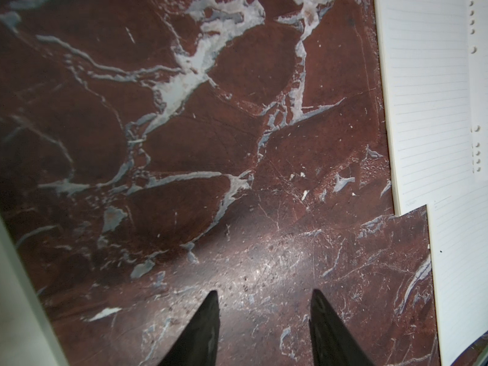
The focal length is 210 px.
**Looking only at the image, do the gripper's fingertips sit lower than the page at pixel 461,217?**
yes

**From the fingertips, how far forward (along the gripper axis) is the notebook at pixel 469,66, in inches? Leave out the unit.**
8

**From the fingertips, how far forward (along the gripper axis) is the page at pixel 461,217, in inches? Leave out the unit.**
6

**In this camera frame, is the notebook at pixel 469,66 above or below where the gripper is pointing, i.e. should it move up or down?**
up

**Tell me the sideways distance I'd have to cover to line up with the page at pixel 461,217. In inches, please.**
right by 10

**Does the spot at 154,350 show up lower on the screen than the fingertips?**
yes

